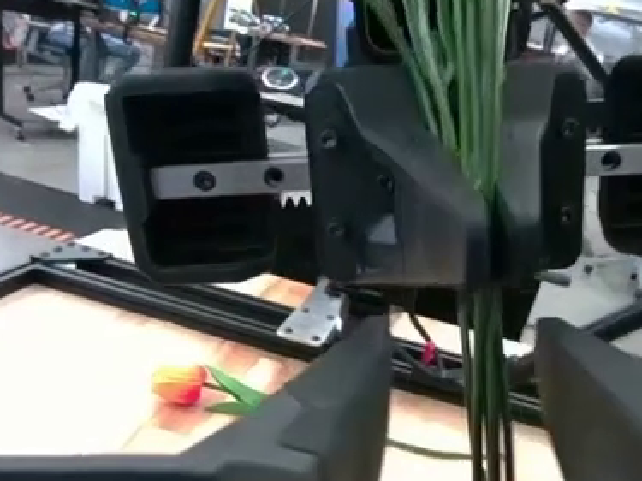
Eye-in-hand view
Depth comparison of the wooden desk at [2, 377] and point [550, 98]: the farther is the wooden desk at [2, 377].
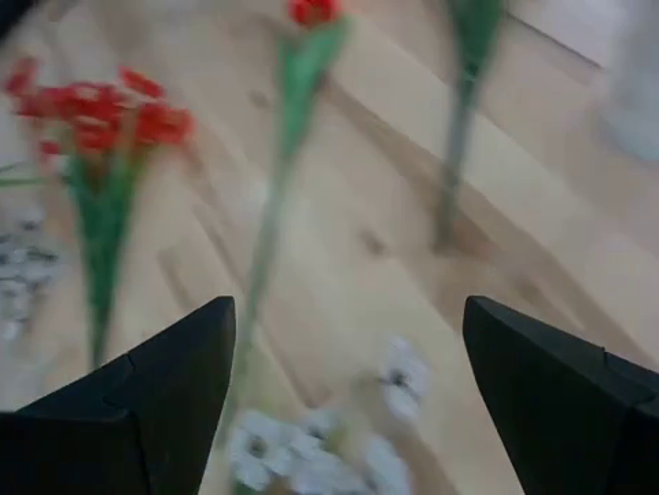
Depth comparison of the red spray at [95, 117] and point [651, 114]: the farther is the red spray at [95, 117].
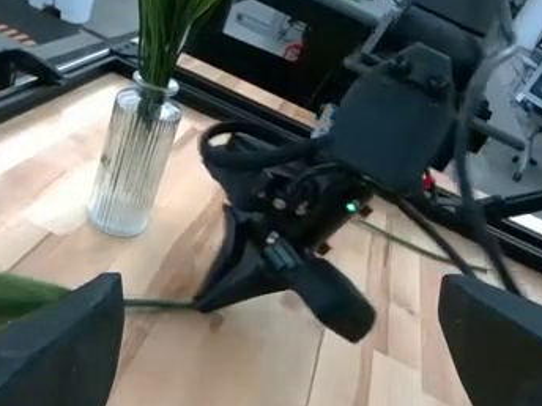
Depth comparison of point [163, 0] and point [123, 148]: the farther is point [123, 148].
